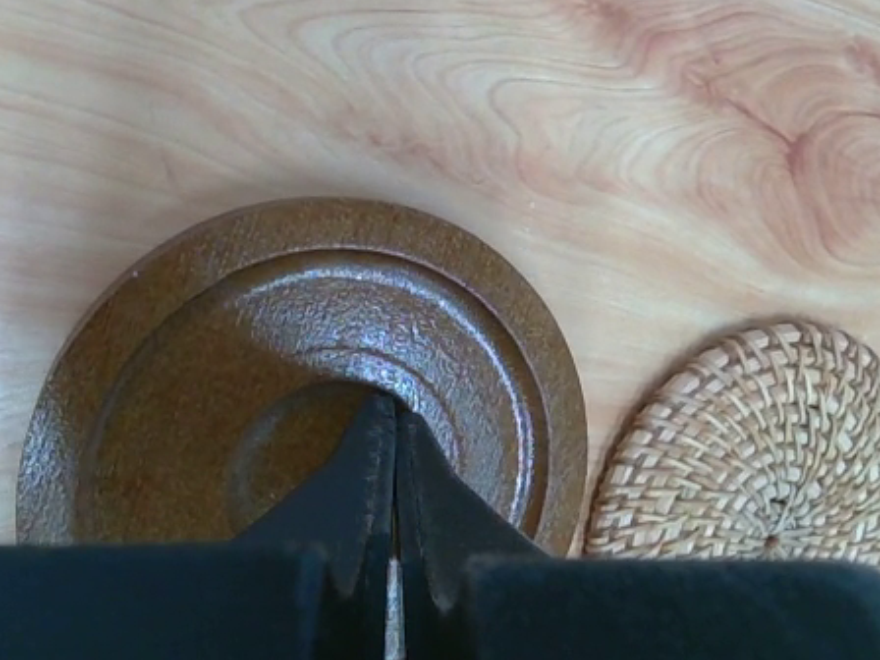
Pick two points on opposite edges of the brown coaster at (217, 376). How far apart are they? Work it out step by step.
Physical size ≈ 9.9 cm
Edges: (54, 367), (576, 379)
Apparent size = √((576 - 54)² + (379 - 367)²) = 522 px
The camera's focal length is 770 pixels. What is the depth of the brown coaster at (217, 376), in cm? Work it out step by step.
Distance = focal length · physical size / apparent size = 770 · 9.9 / 522 = 14.6 cm
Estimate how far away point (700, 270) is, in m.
0.179
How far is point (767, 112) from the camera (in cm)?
17.8
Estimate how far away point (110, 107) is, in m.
0.130
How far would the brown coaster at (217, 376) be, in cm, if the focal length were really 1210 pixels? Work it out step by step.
Distance = focal length · physical size / apparent size = 1210 · 9.9 / 522 = 22.9 cm
